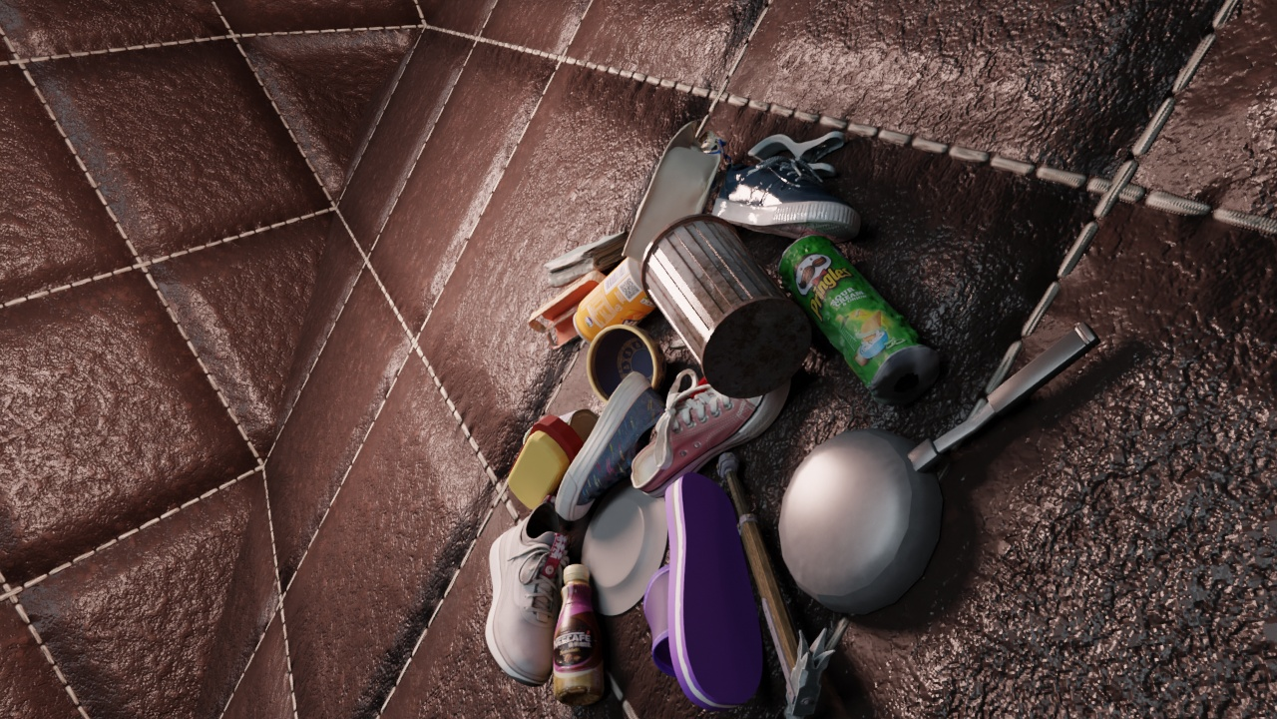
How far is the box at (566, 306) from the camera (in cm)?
142.6
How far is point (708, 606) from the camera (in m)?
0.904
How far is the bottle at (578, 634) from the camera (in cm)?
112.2
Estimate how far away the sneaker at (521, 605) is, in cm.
119.4
